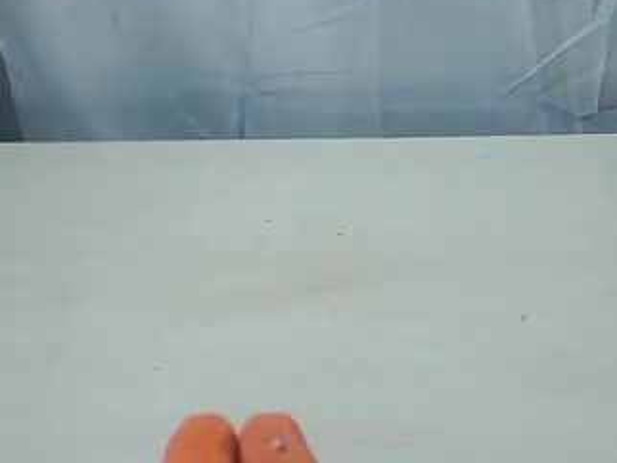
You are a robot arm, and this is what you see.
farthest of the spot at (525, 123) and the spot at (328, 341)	The spot at (525, 123).
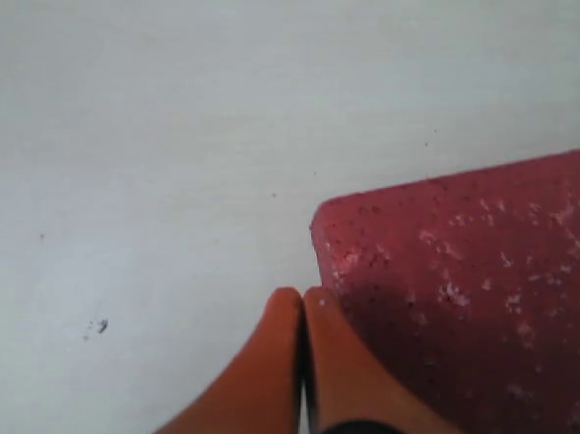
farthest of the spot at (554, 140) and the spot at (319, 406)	The spot at (554, 140).
